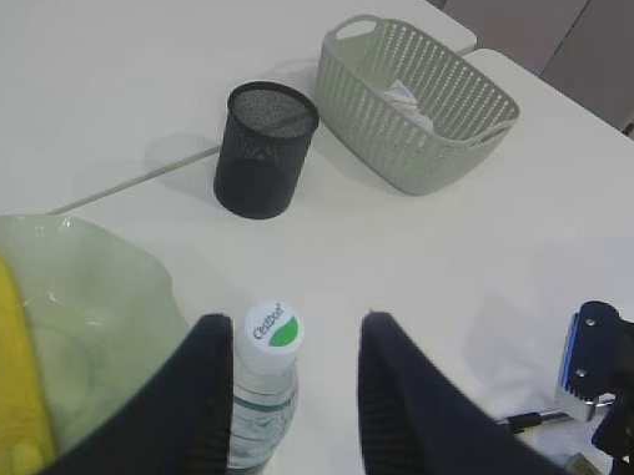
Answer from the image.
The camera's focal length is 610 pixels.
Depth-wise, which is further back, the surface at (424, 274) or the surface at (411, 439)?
surface at (424, 274)
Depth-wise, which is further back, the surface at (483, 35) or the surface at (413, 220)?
surface at (483, 35)
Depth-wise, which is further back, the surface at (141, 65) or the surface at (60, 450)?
surface at (141, 65)
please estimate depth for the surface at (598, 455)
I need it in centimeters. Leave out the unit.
51.9
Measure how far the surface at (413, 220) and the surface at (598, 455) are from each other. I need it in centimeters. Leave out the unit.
26.2
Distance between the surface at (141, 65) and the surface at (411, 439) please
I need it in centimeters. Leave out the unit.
69.3
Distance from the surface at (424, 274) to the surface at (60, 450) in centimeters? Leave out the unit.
34.9
